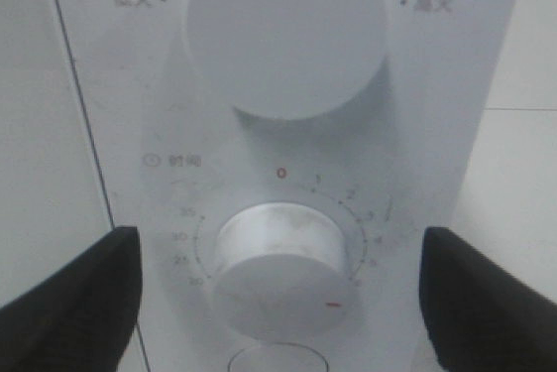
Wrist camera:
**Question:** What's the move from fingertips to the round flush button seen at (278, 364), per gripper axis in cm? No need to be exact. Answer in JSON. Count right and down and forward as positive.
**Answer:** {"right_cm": 0, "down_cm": 7, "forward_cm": 4}

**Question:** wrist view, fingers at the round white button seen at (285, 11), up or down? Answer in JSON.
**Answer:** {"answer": "up"}

